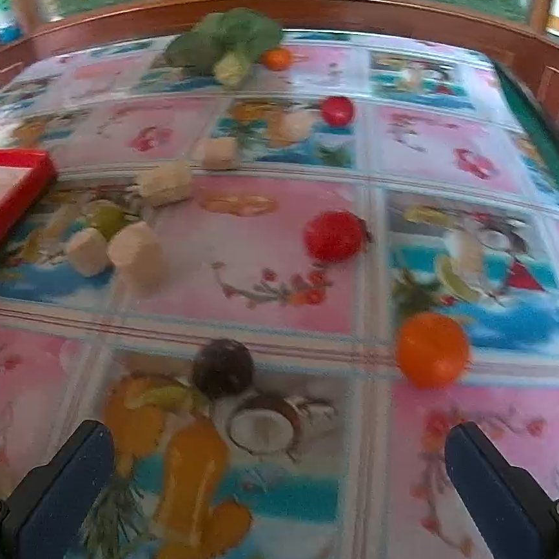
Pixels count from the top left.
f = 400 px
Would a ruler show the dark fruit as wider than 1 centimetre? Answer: yes
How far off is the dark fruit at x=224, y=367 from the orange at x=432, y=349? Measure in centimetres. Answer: 9 centimetres
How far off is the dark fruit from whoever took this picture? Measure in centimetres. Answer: 17 centimetres
